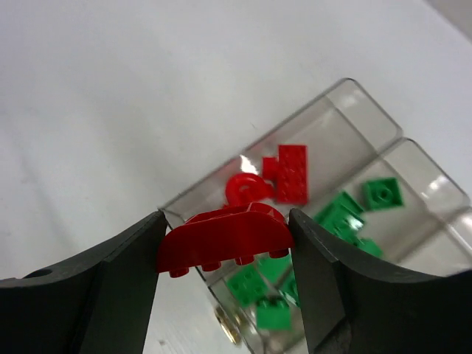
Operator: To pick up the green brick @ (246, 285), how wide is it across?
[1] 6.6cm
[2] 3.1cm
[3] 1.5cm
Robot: 2
